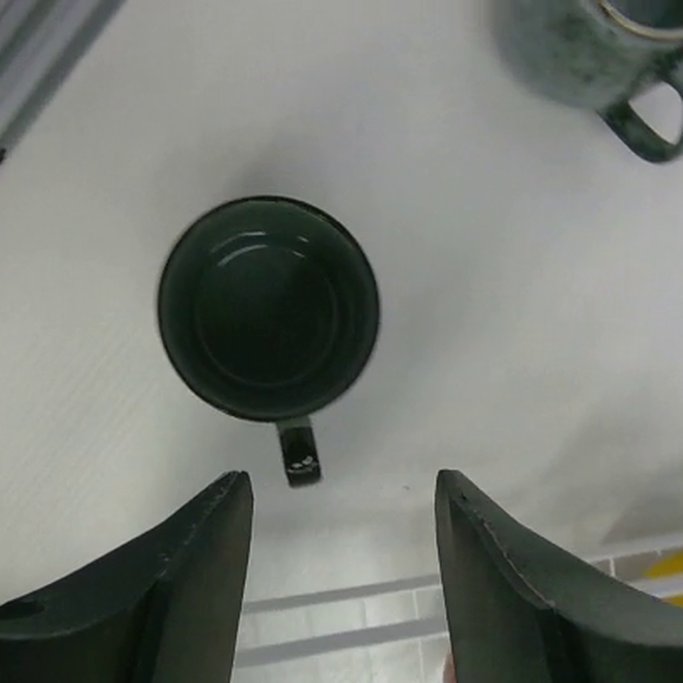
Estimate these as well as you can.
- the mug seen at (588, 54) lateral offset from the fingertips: right 11 cm
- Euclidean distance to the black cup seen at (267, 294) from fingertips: 21 cm
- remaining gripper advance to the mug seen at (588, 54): 22 cm
